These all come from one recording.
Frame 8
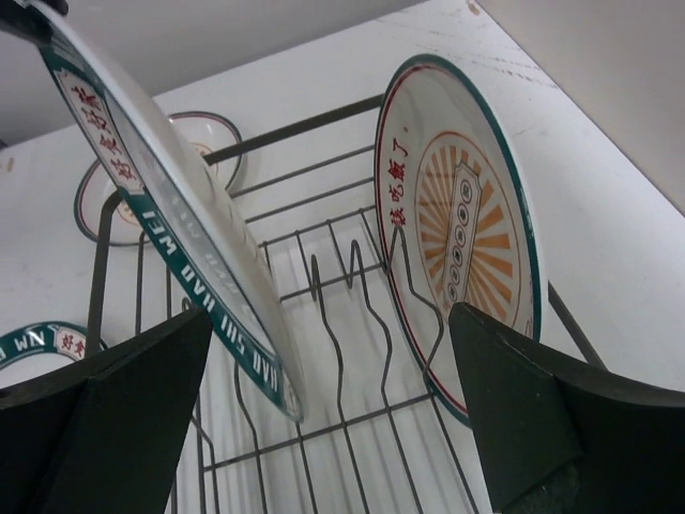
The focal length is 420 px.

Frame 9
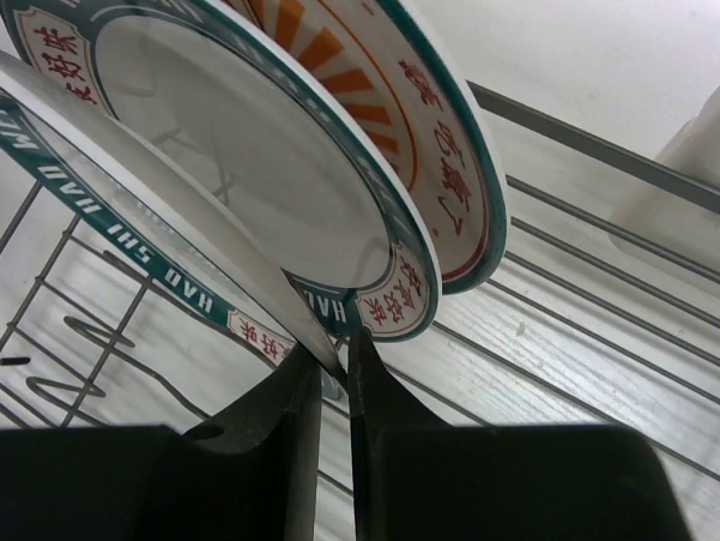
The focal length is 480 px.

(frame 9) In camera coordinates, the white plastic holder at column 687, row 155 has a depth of 23.2 centimetres.
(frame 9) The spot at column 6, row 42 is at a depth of 32.1 centimetres.
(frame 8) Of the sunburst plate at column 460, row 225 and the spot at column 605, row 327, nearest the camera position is the sunburst plate at column 460, row 225.
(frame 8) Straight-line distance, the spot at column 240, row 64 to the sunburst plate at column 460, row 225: 50.6 centimetres.
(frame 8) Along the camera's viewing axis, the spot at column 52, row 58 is 16.2 centimetres out.
